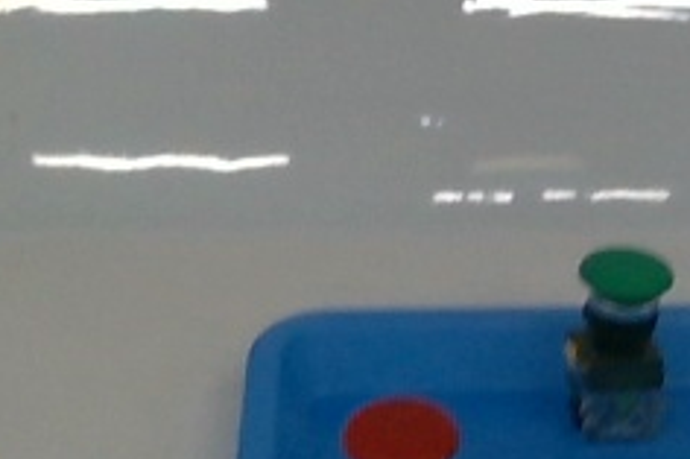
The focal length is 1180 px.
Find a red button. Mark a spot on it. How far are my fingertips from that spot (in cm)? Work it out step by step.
Where the fingertips would meet: at (473, 448), depth ~ 10.0 cm
Red button: at (402, 437), depth ~ 37.7 cm
Forward = object depth - fingertip depth = 37.7 - 10.0 = 27.7 cm
Right of the fingertips ~ 0.1 cm
Down from the fingertips ~ 5.9 cm
Straight-line distance = sqrt(forward**2 + right**2 + down**2) = sqrt(27.7**2 + 0.1**2 + 5.9**2) = 28.3 cm
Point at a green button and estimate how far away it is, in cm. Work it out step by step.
Position in the image: (624, 276)
Opposite edges: (583, 277), (670, 277)
Apparent span = 670 - 583 = 87 px
Real span ~ 3.5 cm
Depth = focal length * real span / apparent span = 1180 * 3.5 / 87 = 47.5 cm
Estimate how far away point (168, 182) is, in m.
0.69
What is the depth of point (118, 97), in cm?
68.7
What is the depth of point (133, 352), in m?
0.56
